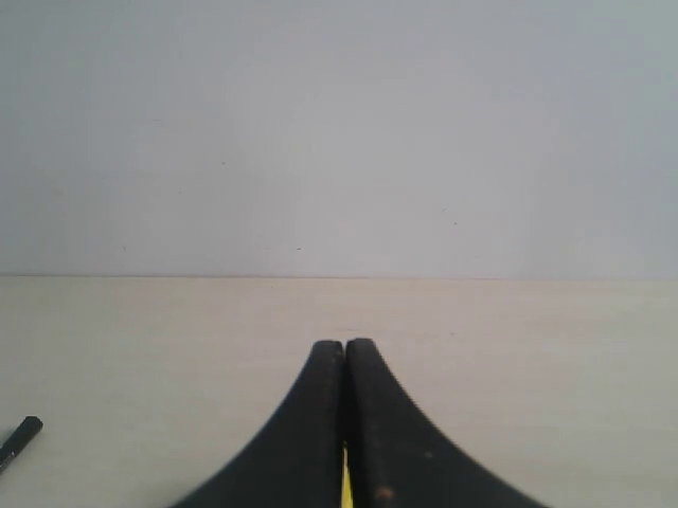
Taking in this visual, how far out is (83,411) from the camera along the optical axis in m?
0.431

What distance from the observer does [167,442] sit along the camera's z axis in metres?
0.395

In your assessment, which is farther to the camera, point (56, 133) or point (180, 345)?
point (56, 133)

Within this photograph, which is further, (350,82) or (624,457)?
(350,82)

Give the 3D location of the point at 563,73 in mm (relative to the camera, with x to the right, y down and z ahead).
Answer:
(263, -186, 614)

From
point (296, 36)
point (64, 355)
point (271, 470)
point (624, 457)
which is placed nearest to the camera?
point (271, 470)

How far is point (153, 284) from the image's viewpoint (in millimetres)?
675

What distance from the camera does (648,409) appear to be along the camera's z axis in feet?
1.420

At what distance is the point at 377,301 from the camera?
2.056 ft

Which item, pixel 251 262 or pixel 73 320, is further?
pixel 251 262

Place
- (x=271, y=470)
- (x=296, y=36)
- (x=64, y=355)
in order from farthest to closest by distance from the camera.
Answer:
1. (x=296, y=36)
2. (x=64, y=355)
3. (x=271, y=470)

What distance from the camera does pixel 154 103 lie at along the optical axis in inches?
25.11

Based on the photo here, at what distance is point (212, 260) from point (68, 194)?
7.80 inches

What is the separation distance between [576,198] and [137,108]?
55.0cm

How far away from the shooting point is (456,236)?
0.666m

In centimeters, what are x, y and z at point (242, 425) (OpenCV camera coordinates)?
(-7.6, 15.3, 41.5)

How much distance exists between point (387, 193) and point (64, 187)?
410 mm

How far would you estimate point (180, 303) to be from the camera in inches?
24.50

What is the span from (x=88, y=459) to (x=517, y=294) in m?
0.482

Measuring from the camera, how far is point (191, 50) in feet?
2.039

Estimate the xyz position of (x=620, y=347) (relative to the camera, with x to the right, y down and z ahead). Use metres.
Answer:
(0.281, 0.114, 0.525)

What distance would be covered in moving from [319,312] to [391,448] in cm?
53.1

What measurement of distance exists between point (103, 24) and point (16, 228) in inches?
11.24
